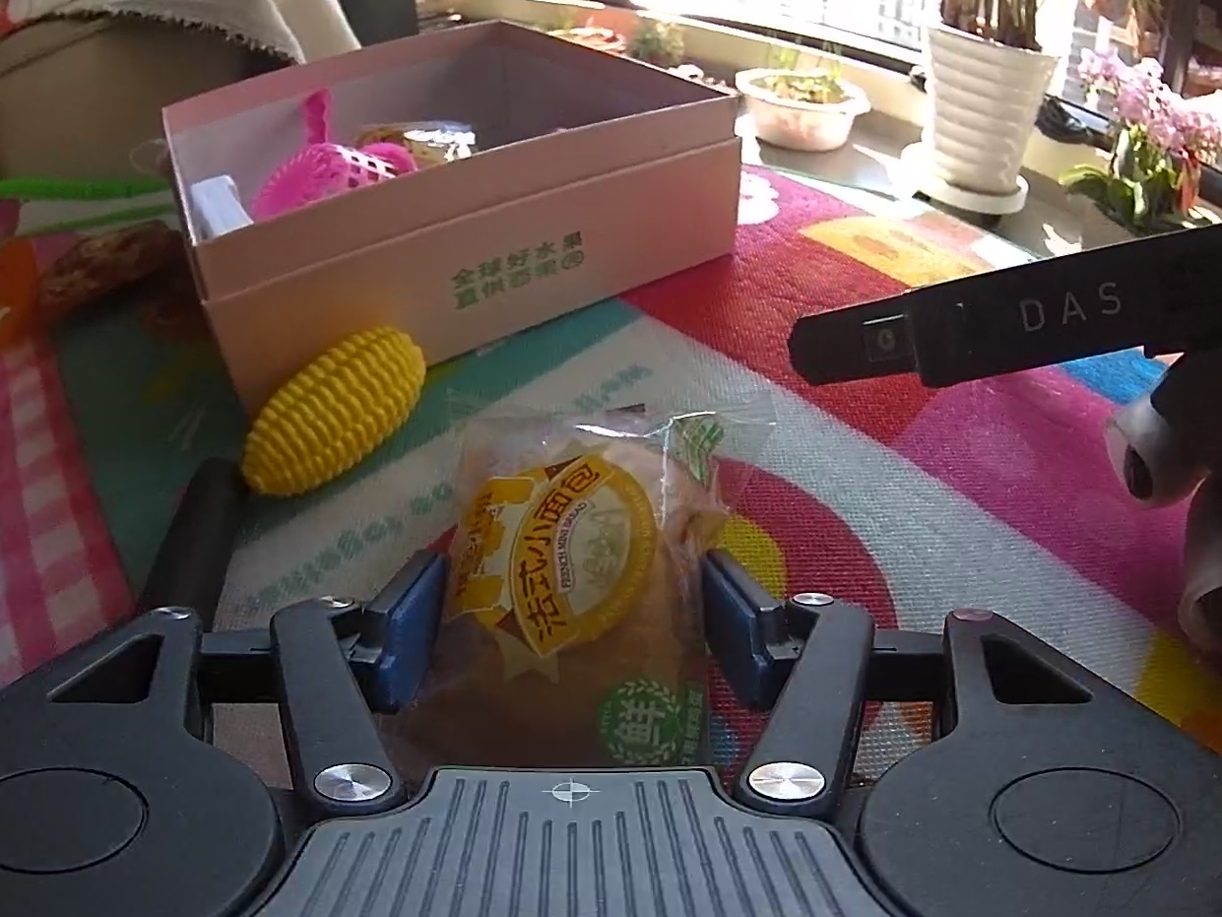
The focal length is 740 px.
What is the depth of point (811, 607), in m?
0.100
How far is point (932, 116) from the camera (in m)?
1.461
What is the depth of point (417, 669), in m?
0.106
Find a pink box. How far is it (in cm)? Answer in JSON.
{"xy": [607, 182], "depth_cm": 24.1}
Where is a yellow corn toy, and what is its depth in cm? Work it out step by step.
Position in the image: (355, 395)
Edge pixels: (298, 372), (365, 455)
Size in the image = sqrt((365 - 298)^2 + (455 - 372)^2) = 107 px
True size: about 3.0 cm
Distance from the camera = focal length * true size / size in the image = 740 * 3.0 / 107 = 20.7 cm
